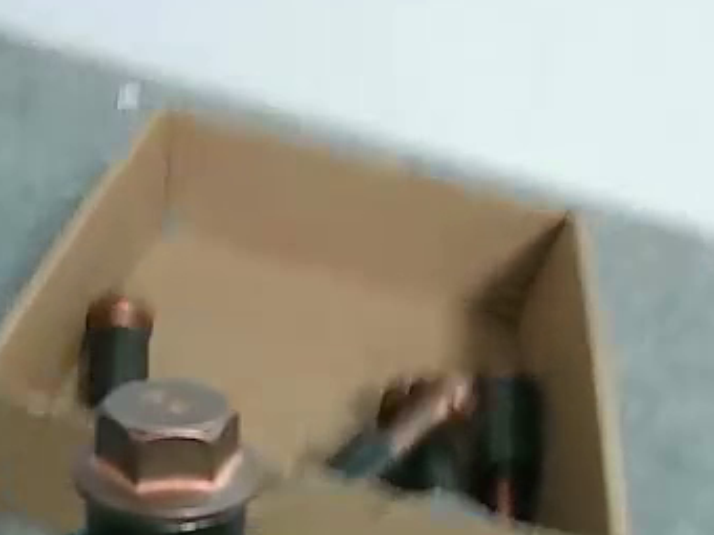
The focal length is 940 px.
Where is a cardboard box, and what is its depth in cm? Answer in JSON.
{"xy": [309, 273], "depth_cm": 35.8}
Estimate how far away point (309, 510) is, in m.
0.220
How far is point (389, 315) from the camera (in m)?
0.347
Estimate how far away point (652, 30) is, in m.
0.398
